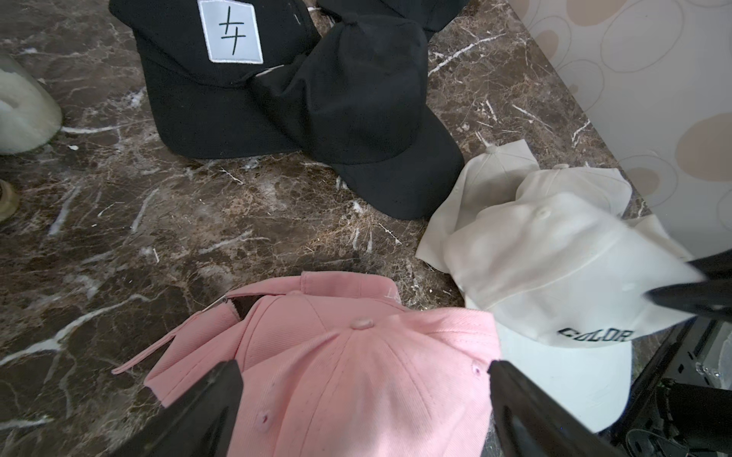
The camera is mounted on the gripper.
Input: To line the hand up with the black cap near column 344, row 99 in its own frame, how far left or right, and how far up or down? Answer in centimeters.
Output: 1.6cm to the left / 8.1cm up.
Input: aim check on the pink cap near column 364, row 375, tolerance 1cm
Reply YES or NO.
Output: NO.
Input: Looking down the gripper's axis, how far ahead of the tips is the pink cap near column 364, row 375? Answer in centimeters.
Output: 1.8cm.
